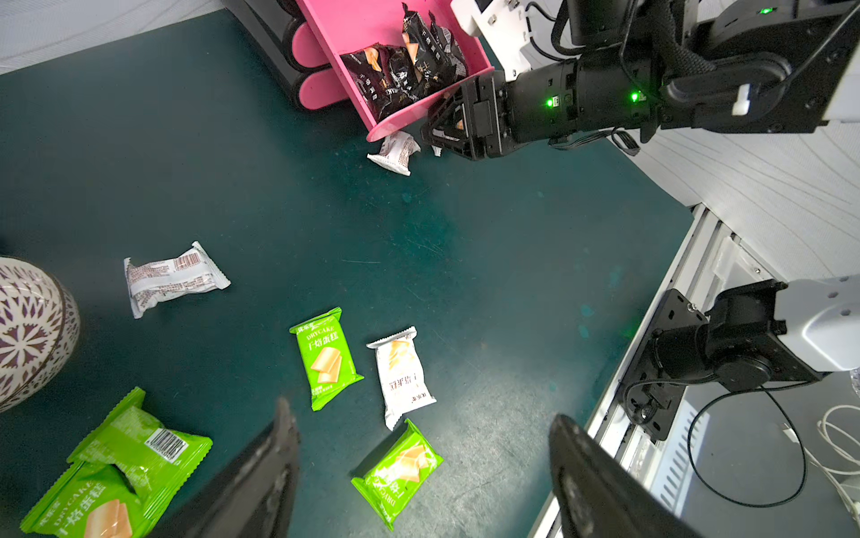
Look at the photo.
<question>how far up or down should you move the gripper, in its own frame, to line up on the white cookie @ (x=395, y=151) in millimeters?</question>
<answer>Offset is 30 mm up.</answer>
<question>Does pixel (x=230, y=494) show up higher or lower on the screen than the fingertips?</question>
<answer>In the picture, pixel (x=230, y=494) appears lower than the fingertips.</answer>
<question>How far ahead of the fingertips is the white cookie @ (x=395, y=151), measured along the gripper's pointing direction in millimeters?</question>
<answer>Estimated 335 mm.</answer>
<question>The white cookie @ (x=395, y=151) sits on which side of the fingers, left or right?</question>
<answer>I'd say left.</answer>
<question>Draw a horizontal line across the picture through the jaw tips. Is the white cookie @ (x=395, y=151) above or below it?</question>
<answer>The white cookie @ (x=395, y=151) appears above the jaw tips in the picture.</answer>
